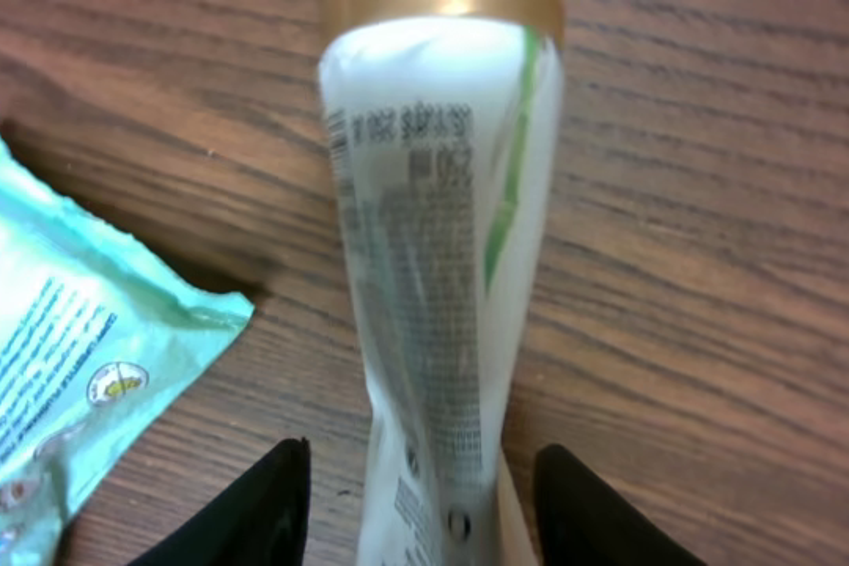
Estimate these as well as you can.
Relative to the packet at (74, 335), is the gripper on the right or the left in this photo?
Right
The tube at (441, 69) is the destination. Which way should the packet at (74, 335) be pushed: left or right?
Right
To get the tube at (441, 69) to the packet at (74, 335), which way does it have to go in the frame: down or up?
Down
